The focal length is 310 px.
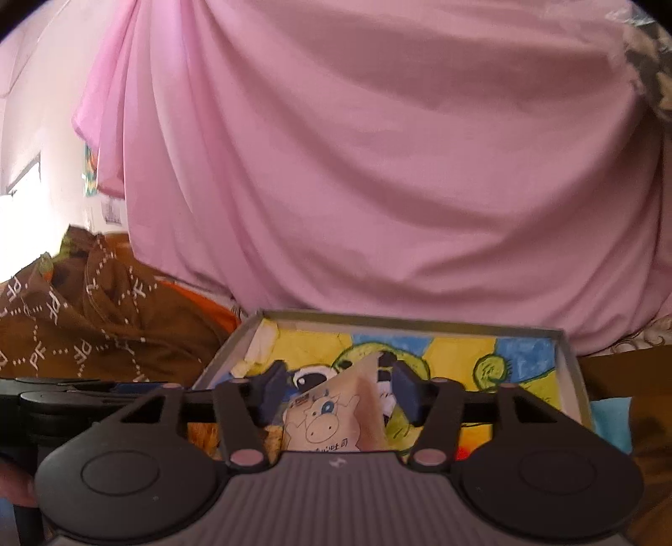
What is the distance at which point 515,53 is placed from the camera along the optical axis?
0.224 meters

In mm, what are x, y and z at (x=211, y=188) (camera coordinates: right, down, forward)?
(-160, -129, 352)

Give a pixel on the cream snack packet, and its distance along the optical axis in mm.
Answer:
(332,416), 223 mm

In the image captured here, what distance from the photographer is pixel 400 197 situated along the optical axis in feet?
1.000

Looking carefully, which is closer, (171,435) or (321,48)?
(171,435)

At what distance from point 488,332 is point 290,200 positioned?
0.846 ft

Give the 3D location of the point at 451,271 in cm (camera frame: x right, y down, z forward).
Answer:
(11.3, -2.1, 30.0)

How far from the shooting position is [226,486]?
47 mm

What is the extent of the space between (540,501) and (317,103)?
0.374 meters

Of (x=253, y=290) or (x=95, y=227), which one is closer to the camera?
(x=253, y=290)

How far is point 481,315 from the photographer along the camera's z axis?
302 millimetres

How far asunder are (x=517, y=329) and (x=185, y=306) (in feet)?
1.185

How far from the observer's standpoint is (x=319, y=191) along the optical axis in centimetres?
33.3

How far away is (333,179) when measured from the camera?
1.072ft

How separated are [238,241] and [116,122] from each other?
35.8cm

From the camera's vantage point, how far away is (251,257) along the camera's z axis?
1.241 feet

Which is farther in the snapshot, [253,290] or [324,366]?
[253,290]

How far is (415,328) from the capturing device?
0.321m
